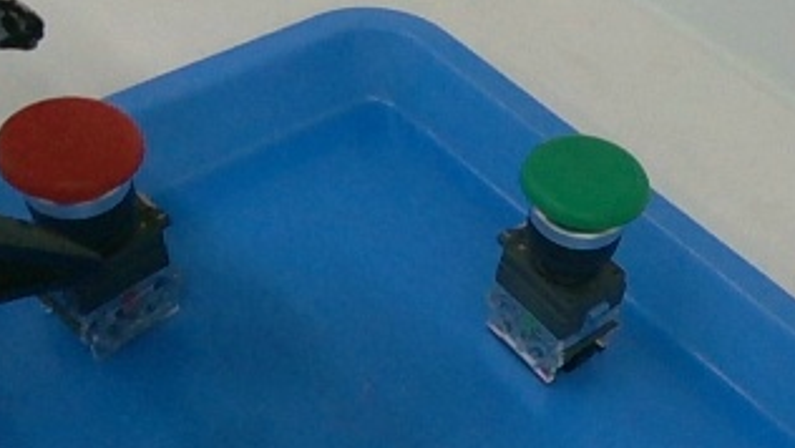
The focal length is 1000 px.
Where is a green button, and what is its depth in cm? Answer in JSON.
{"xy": [584, 184], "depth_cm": 29.1}
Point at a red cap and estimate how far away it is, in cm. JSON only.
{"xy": [66, 152], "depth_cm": 26.8}
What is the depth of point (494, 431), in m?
0.324
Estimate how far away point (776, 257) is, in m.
0.402
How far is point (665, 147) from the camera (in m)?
0.436
